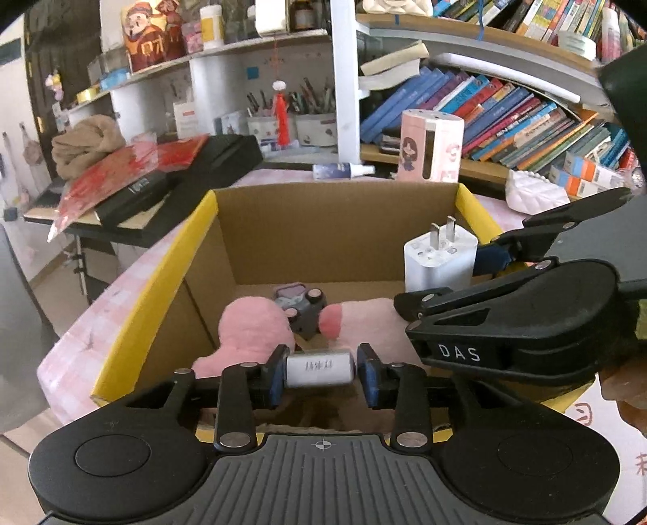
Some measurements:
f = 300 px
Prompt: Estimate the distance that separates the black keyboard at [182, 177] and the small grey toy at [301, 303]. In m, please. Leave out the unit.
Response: 0.427

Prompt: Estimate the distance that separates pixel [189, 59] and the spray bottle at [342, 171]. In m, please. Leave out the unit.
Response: 0.515

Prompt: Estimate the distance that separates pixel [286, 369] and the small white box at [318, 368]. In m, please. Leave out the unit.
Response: 0.014

